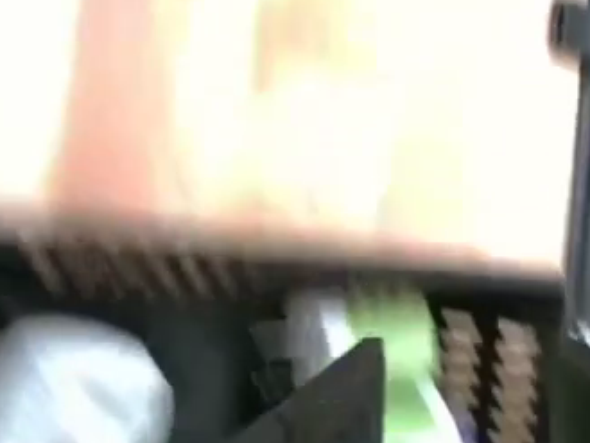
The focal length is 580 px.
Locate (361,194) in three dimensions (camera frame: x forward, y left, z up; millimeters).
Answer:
(187, -22, 9)

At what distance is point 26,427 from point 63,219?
5.4 cm

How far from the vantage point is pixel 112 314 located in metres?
0.16

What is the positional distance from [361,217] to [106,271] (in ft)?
0.25

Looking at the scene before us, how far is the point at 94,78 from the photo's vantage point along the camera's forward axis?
0.525 feet

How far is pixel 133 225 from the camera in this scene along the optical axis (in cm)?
16.3

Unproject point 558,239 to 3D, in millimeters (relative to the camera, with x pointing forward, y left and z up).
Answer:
(222, -107, -7)

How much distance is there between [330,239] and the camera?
184 millimetres

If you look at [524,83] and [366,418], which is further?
[524,83]

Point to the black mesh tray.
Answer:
[47, 260]

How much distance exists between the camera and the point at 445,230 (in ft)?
0.66

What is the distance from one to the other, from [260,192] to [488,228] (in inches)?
3.44

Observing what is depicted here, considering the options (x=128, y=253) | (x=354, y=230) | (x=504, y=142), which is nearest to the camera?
(x=128, y=253)

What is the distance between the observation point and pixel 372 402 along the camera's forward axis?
8.4 centimetres

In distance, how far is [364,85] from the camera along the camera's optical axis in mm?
188

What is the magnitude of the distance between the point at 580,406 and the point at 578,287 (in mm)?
158

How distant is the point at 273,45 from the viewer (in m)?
0.18

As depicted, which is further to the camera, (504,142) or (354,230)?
(504,142)
